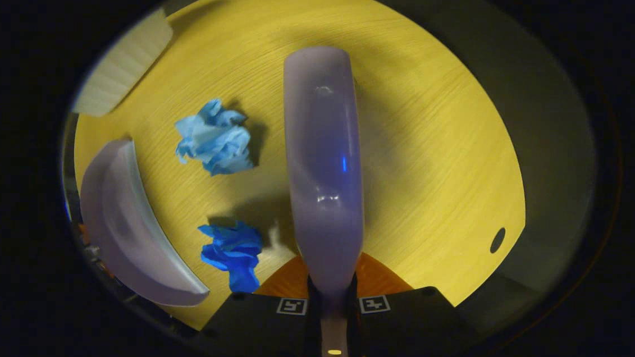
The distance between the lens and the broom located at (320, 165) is 8cm.
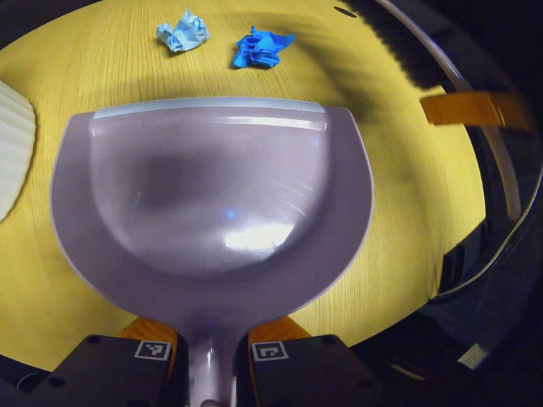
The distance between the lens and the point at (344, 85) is 24cm.
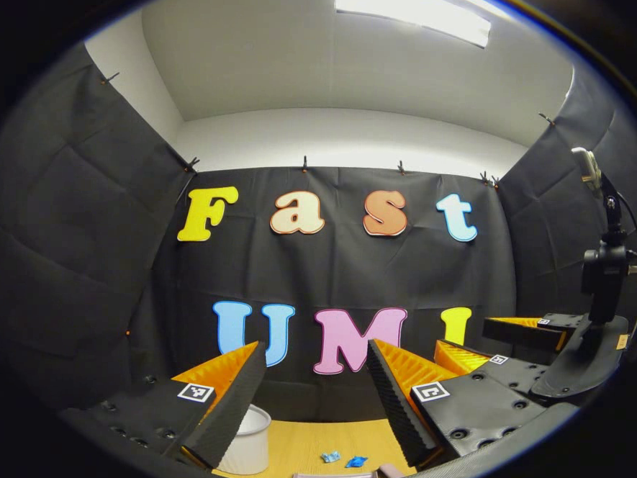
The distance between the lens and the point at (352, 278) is 78cm.
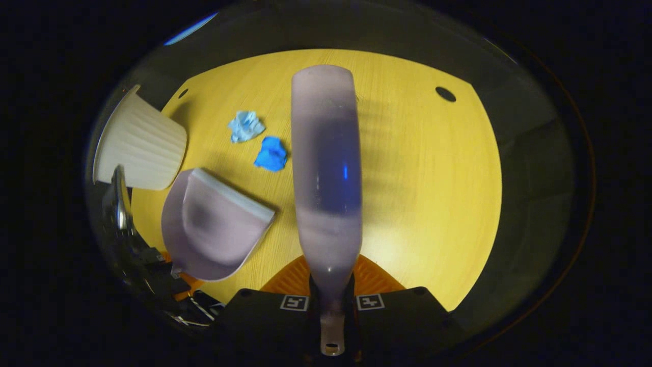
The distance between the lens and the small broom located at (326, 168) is 8cm.
